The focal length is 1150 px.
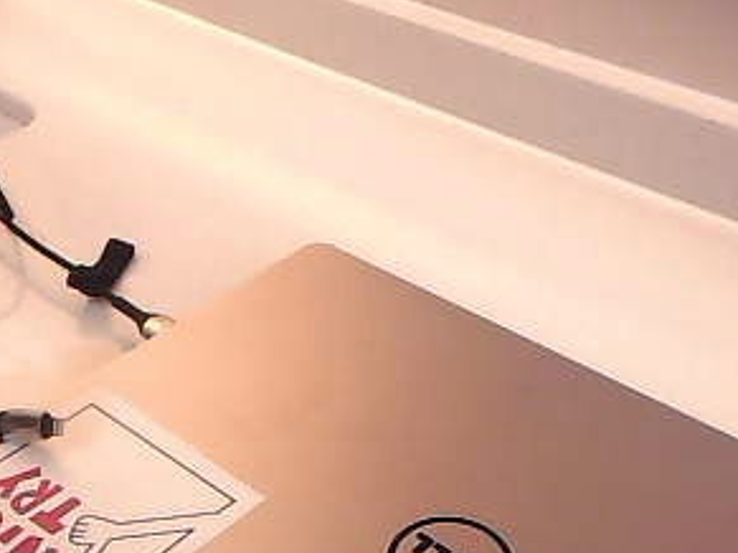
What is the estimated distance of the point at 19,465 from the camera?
1.298ft

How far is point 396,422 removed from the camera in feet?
1.362

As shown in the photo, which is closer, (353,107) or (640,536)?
(640,536)

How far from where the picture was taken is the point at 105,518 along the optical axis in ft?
1.228

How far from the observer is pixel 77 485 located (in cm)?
38.8

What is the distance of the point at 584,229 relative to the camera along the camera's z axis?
56.4cm

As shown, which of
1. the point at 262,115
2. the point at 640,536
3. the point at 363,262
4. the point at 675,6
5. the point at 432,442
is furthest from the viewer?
the point at 262,115

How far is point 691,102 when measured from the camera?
0.562m

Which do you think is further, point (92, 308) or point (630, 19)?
point (630, 19)

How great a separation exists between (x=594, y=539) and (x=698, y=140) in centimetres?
25.6

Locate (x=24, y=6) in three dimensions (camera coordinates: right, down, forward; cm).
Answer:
(-23.4, -18.3, 78.7)

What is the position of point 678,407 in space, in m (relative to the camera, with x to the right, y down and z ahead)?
(0.122, 0.052, 0.456)

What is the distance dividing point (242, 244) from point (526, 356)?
16.6 cm

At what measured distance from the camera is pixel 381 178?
0.603 m

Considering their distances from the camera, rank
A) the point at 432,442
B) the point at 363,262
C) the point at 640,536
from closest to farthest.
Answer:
1. the point at 640,536
2. the point at 432,442
3. the point at 363,262

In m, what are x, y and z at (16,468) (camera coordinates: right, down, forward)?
(-0.123, 0.067, 0.394)

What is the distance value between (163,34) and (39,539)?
45.5 centimetres

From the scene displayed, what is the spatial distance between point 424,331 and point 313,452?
0.270 feet

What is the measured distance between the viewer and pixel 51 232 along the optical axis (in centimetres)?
55.8

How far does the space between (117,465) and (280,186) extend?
0.770 ft

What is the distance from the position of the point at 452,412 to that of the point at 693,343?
0.129m

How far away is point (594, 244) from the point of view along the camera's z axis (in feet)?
1.817

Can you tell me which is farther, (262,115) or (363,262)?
(262,115)
